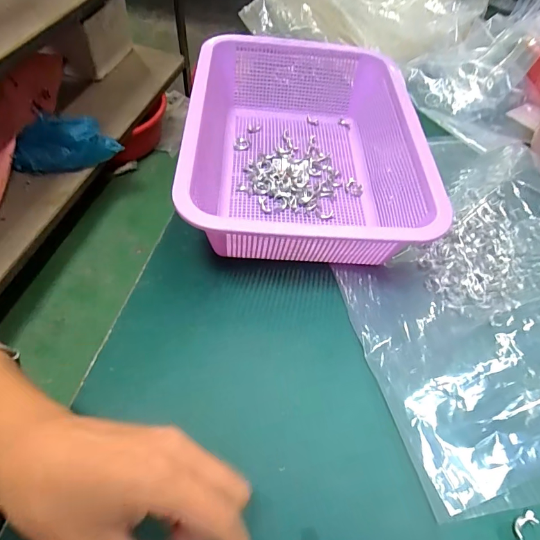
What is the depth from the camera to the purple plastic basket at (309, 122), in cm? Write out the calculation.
Edges: (171, 197), (448, 197)
Actual size across the line of sight ≈ 28.3 cm
Apparent size = 448 − 171 = 277 px
Focal length ≈ 390 px
Distance from the camera = focal length × actual size / apparent size = 390 × 28.3 / 277 = 39.8 cm
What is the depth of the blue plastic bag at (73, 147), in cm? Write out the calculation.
Edges: (15, 146), (122, 146)
Actual size across the line of sight ≈ 30.0 cm
Apparent size = 122 − 15 = 107 px
Distance from the camera = focal length × actual size / apparent size = 390 × 30.0 / 107 = 109.3 cm
